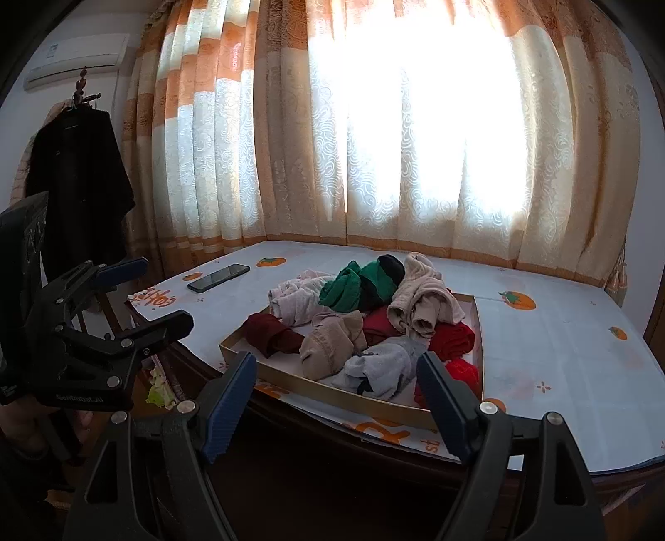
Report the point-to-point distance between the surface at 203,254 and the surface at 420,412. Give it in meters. 1.113 m
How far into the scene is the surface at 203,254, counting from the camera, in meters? 1.044 m
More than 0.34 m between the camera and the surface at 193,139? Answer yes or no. yes
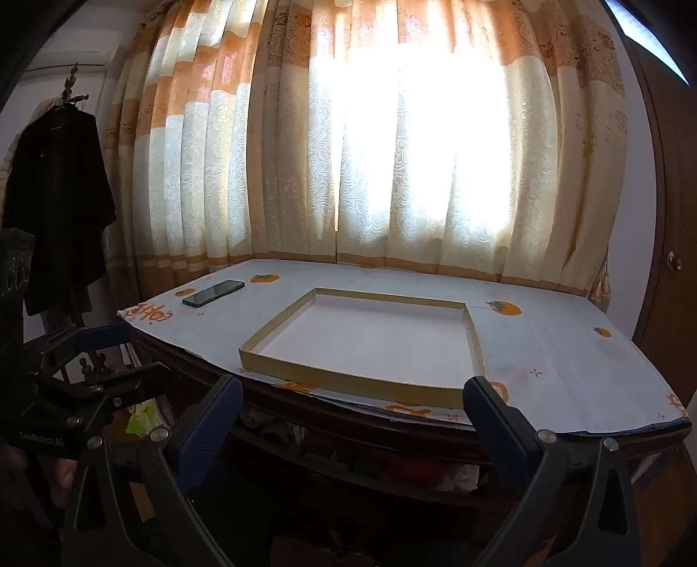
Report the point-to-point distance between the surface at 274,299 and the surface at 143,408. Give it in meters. 0.921 m
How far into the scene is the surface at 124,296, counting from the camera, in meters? 1.155 m
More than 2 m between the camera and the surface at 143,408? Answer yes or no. no
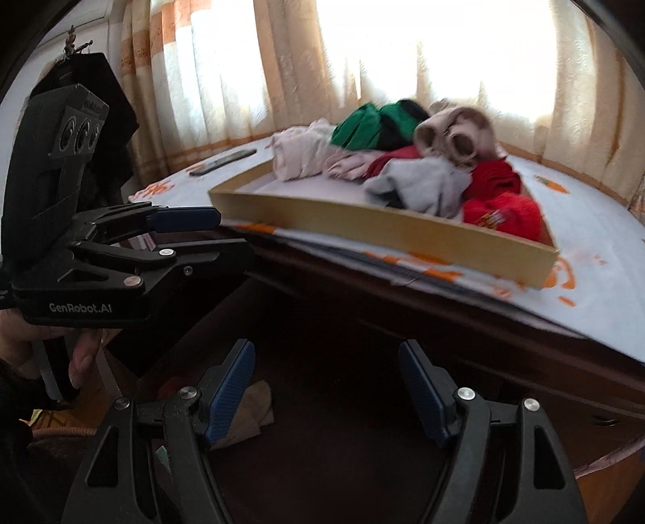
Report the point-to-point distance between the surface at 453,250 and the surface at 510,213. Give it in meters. 0.047 m
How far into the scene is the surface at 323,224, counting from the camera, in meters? 0.170 m
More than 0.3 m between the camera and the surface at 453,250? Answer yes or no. no
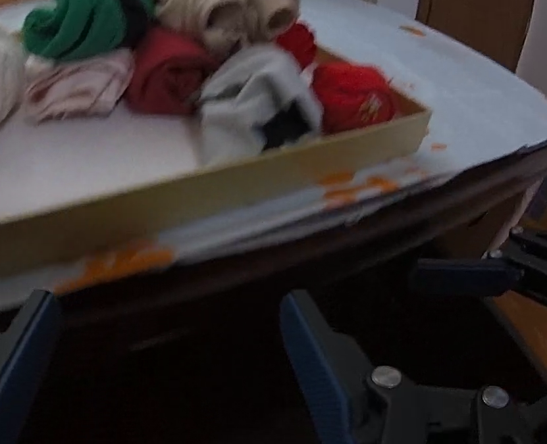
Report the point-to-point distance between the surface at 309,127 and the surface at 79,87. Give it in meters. 0.131 m
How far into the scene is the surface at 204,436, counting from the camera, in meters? 0.244 m
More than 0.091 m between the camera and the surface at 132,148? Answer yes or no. yes
